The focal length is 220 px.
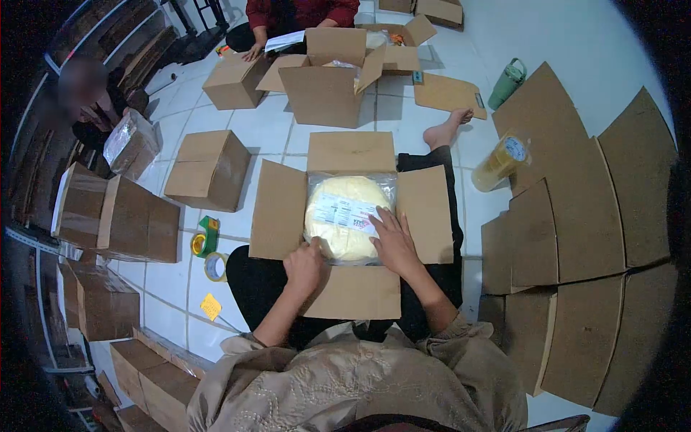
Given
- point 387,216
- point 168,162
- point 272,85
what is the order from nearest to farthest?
point 387,216
point 272,85
point 168,162

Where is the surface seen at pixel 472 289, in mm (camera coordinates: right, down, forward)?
(393, 231, 583)

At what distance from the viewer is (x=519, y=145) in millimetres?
470

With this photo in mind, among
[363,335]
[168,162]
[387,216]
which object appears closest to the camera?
[363,335]

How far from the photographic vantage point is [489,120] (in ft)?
2.43

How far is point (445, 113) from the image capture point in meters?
0.77

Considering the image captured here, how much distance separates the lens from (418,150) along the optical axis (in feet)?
2.29

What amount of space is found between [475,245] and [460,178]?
233 mm

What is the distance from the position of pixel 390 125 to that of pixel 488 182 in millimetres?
397

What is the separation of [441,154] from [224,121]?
2.847ft

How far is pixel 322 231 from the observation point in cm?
49.8

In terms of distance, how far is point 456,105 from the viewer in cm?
75.2

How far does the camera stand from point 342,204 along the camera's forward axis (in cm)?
51.2

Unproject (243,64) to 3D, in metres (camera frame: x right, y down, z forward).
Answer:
(-0.417, -0.607, 0.674)

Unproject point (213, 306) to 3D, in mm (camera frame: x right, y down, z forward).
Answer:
(-435, 299, 587)

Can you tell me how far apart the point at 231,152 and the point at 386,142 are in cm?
47.3

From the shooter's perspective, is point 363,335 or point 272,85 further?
point 272,85

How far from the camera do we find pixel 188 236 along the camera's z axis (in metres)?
0.66

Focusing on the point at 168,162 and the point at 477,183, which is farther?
the point at 168,162

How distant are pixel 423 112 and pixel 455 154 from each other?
0.701 feet

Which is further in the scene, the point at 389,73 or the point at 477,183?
the point at 389,73

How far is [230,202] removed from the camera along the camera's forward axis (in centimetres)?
65.9

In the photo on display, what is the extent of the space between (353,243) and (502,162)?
476 millimetres
